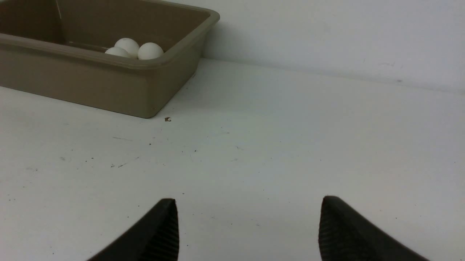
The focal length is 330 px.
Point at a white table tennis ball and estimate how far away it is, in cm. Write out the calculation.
Position in the image: (126, 44)
Edge pixels: (119, 39), (137, 52)
Size in pixels = √((137 - 119)² + (52 - 39)²) = 22 px
Real size ≈ 3.5 cm
Depth = focal length × real size / size in pixels = 330 × 3.5 / 22 = 52.5 cm
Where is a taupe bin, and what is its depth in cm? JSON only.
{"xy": [55, 31], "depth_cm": 56.4}
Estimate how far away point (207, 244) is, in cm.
28.2
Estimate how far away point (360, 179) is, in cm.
36.3
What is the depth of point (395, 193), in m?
0.350
